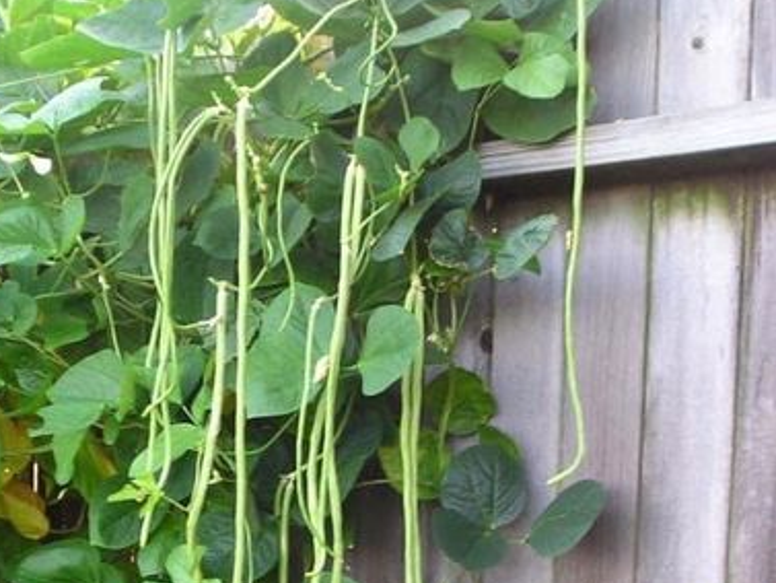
The real-world length of the broad green leaf at column 289, row 351 comes to approximately 0.15 m.
